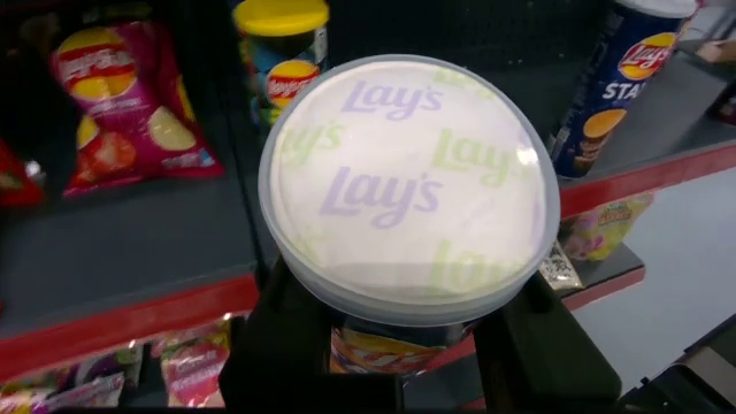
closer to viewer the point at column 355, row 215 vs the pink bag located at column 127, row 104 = the point at column 355, row 215
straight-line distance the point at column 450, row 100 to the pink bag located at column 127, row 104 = 41.6 centimetres
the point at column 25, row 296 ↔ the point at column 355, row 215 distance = 40.3 centimetres
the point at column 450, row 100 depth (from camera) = 8.2 centimetres
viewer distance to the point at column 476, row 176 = 7.4 centimetres
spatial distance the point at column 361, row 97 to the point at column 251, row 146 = 43.8 centimetres
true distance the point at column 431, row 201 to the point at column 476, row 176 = 1.2 centimetres
